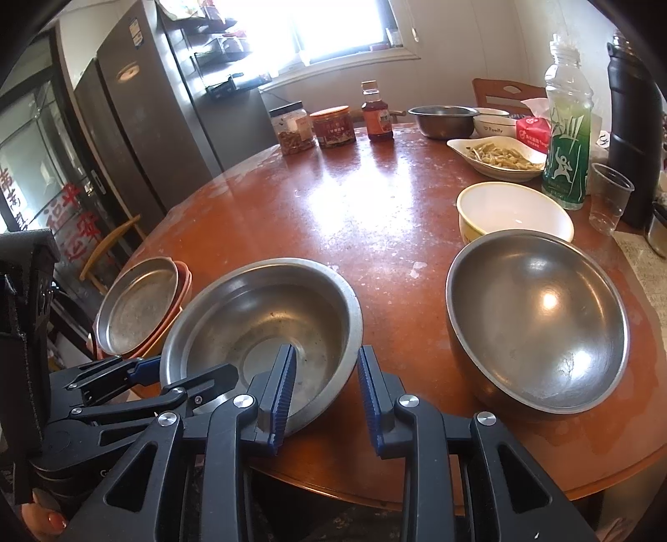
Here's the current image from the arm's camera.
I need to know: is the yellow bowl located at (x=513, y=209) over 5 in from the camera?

Yep

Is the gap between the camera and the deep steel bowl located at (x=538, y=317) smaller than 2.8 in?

Nope

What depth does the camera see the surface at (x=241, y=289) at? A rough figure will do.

8 in

